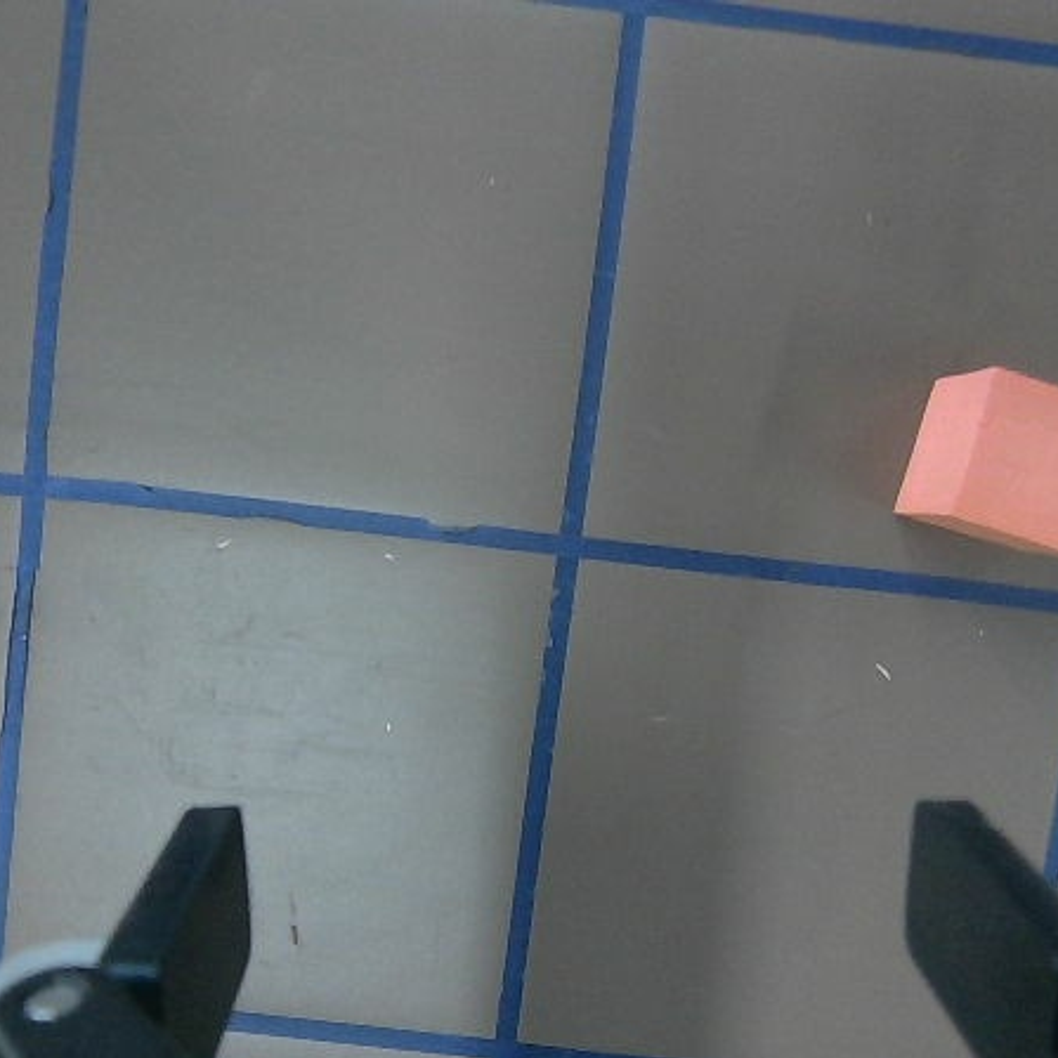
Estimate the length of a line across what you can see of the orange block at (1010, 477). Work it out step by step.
True size ≈ 6.4 cm
Edge pixels: (992, 539), (1040, 381)
Size in the image = √((1040 − 992)² + (539 − 381)²) = 165 px
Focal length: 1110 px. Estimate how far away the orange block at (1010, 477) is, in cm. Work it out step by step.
Distance = focal length × true size ÷ size in the image = 1110 × 6.4 ÷ 165 = 43.1 cm
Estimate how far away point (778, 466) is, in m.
0.491
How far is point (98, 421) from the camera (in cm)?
48.9
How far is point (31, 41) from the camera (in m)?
0.476
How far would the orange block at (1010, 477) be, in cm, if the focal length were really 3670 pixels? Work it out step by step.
Distance = focal length × true size ÷ size in the image = 3670 × 6.4 ÷ 165 = 142.4 cm
